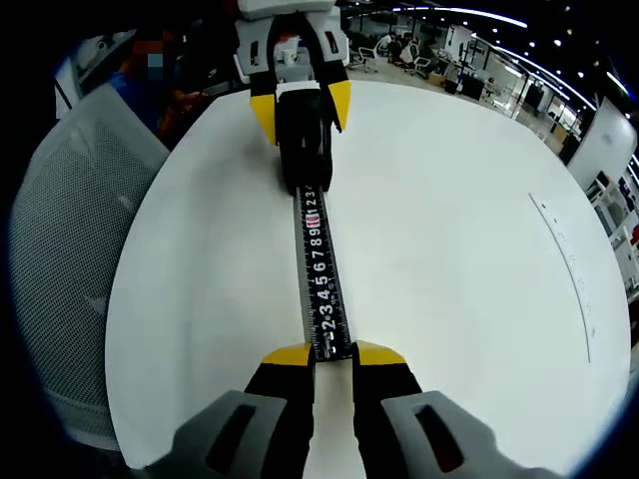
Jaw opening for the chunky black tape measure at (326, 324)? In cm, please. 2.4
